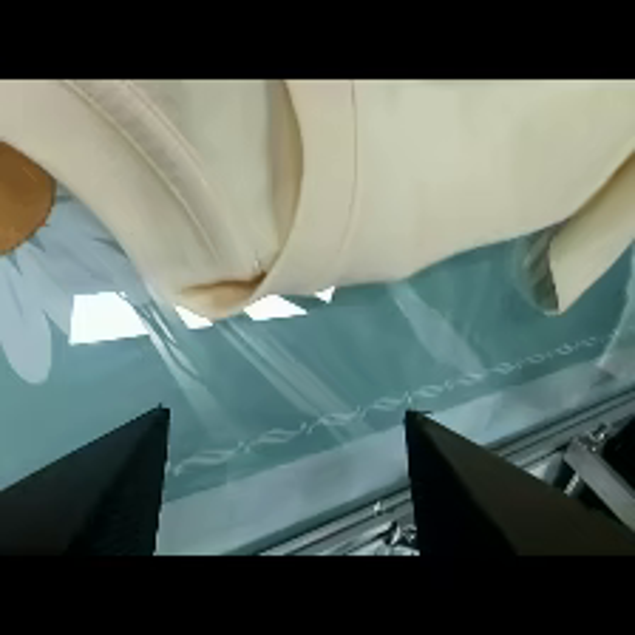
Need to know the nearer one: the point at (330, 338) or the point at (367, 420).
The point at (330, 338).

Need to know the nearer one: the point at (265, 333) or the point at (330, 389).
The point at (265, 333).

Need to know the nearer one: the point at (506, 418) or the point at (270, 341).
The point at (270, 341).

